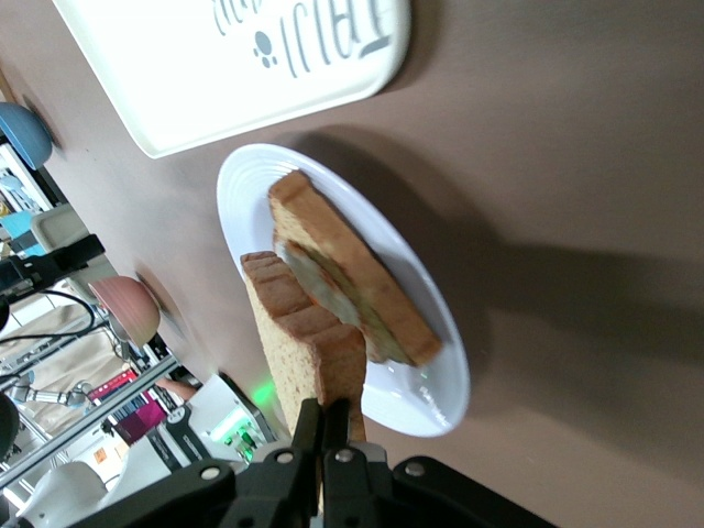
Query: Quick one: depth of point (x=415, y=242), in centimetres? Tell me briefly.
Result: Point (x=415, y=242) sits about 23.4 cm away.
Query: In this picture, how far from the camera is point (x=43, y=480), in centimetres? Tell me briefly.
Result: Estimated at 76.7 cm.
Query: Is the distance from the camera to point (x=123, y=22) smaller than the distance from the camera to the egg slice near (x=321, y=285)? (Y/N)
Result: N.
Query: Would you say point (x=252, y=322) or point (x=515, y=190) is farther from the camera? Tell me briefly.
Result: Point (x=252, y=322), it's more distant.
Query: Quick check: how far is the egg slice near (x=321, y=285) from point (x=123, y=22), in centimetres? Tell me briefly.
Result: Roughly 27.7 cm in a straight line.
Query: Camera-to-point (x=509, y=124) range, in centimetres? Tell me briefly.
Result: Point (x=509, y=124) sits about 16.0 cm away.
